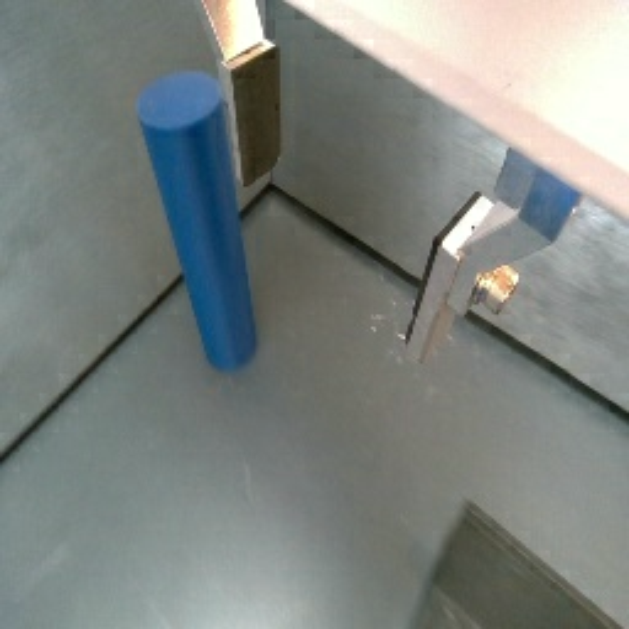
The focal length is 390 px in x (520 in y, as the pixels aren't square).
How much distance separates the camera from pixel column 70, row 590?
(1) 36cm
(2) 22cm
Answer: (2)
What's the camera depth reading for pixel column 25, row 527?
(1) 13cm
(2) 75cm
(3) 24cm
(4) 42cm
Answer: (3)
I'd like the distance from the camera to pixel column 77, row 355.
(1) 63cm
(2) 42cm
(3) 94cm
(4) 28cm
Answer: (4)
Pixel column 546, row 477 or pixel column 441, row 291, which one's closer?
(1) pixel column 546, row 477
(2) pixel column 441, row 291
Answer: (2)
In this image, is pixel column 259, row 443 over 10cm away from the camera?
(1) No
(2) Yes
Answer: (2)
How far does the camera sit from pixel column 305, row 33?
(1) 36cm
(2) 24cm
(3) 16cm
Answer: (1)
